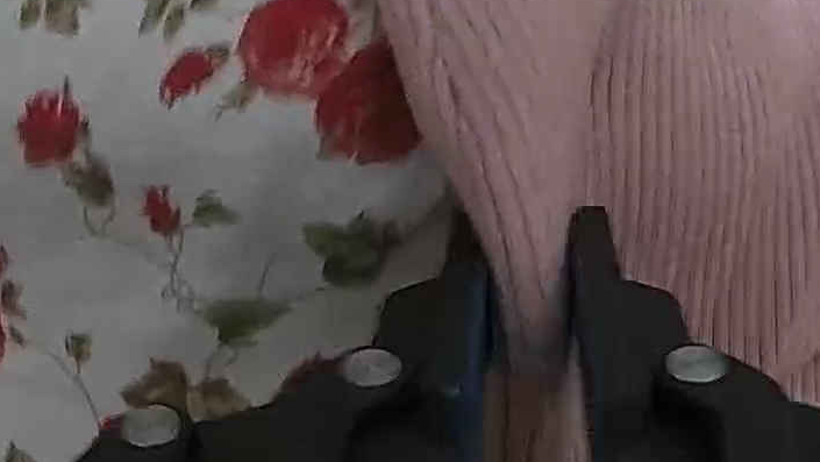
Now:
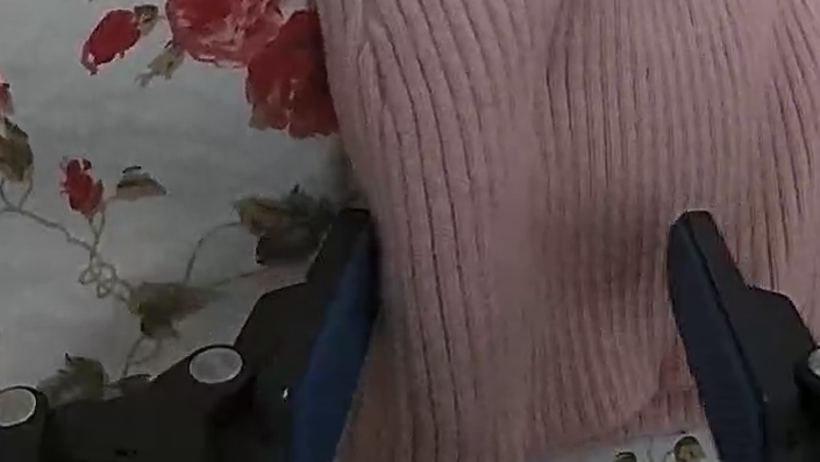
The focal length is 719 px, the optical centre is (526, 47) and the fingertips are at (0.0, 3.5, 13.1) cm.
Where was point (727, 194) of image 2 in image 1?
[755, 213]
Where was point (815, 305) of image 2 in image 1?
out of view
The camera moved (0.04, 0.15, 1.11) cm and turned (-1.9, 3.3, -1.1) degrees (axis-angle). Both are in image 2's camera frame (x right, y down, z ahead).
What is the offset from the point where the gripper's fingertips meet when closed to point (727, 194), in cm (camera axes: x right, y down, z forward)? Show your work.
In image 1: (755, 213)
Lens distortion: too large to triangulate
Depth ≈ 12.9 cm
Right of the camera ≈ 3.8 cm
Down from the camera ≈ 2.8 cm
Offset = (right, down, depth) - fingertips = (3.8, 2.8, 12.9) - (0.0, 3.5, 13.1) = (3.8, -0.7, -0.2) cm
If I closed now, would that point be between the fingertips? maybe
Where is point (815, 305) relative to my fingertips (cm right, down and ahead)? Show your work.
In image 1: out of view, so can't triangulate
Depth ≈ 13.4 cm
Right of the camera ≈ 6.0 cm
Down from the camera ≈ 5.4 cm
Offset = (right, down, depth) - fingertips = (6.0, 5.4, 13.4) - (0.0, 3.5, 13.1) = (6.0, 1.9, 0.3) cm
If I closed now, would that point be between the fingertips? no
